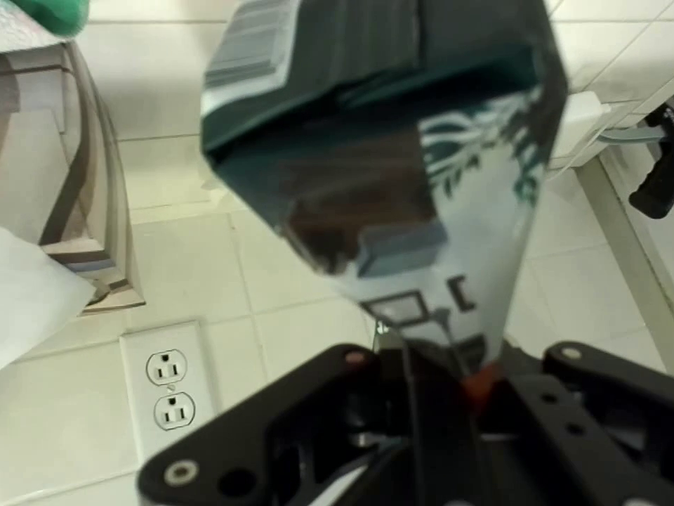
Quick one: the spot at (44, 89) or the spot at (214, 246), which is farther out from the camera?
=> The spot at (214, 246)
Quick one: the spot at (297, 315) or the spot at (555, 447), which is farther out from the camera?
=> The spot at (297, 315)
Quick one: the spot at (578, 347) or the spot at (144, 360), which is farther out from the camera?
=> The spot at (144, 360)
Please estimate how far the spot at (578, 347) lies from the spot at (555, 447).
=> 4.5 cm
